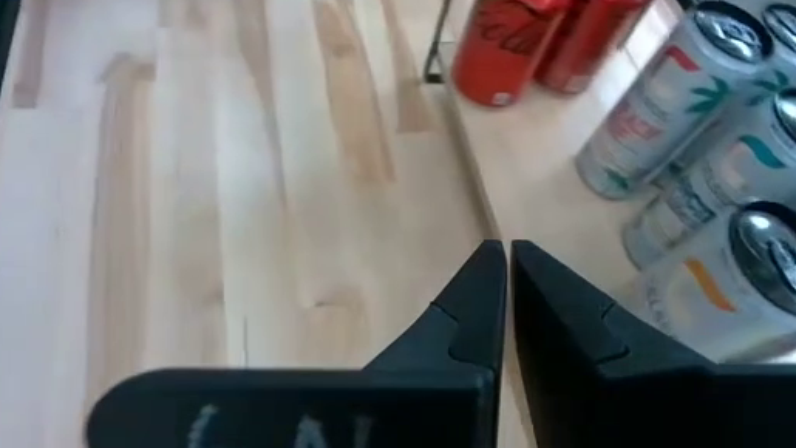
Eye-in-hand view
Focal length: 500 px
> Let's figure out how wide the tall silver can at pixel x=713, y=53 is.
That'd be about 0.051 meters.
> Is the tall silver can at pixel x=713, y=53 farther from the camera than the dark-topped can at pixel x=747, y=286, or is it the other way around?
Farther: the tall silver can
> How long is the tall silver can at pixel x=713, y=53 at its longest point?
I'd guess 0.160 meters.
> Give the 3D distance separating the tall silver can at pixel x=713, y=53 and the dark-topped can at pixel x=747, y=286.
Estimated: 0.147 meters.
